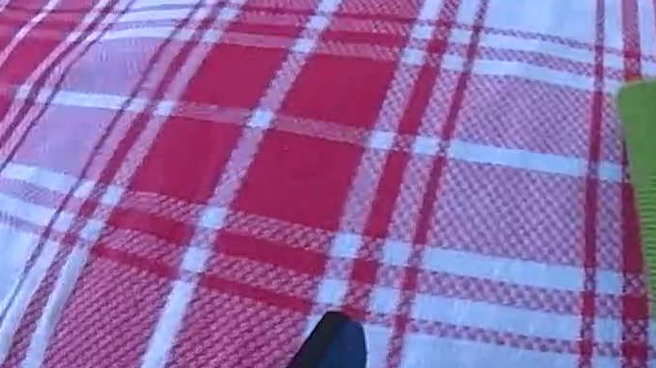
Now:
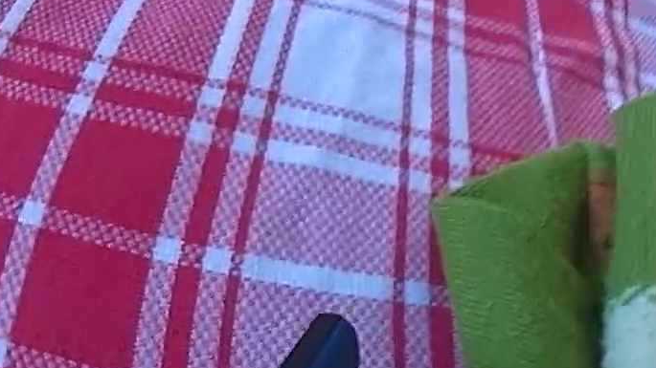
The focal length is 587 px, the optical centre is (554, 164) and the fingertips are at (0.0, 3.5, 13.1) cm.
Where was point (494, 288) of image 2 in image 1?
out of view
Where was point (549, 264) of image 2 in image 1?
out of view
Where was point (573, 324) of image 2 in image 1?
out of view
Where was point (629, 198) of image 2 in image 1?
out of view
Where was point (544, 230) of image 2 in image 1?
out of view
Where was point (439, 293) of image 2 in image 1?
[627, 172]
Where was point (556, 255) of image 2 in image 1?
out of view
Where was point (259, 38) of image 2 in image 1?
out of view
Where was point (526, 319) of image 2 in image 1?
out of view
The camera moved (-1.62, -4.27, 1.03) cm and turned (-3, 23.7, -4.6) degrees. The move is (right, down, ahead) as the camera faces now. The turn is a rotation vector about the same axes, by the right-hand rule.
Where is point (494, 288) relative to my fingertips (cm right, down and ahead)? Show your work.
Match in image 1: out of view, so can't triangulate
Depth by eye ~ 14.2 cm
Right of the camera = (x - centre x) * depth / focal length = (494 - 554) * 14.2 / 587 = -1.5 cm
Down from the camera = (y - centre y) * depth / focal length = (288 - 164) * 14.2 / 587 = 3.0 cm
From the fingertips = (right, down, depth) - fingertips = (-1.5, 3.0, 14.2) - (0.0, 3.5, 13.1) = (-1.5, -0.5, 1.1) cm
Would closing now pinch that exact spot? maybe
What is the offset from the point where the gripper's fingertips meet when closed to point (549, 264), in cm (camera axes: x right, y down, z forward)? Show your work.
Match in image 1: out of view, so can't triangulate
Depth by eye ~ 15.1 cm
Right of the camera = (x - centre x) * depth / focal length = (549 - 554) * 15.1 / 587 = -0.1 cm
Down from the camera = (y - centre y) * depth / focal length = (264 - 164) * 15.1 / 587 = 2.6 cm
From the fingertips = (right, down, depth) - fingertips = (-0.1, 2.6, 15.1) - (0.0, 3.5, 13.1) = (-0.1, -0.9, 2.0) cm
Would closing now pinch that exact spot? no
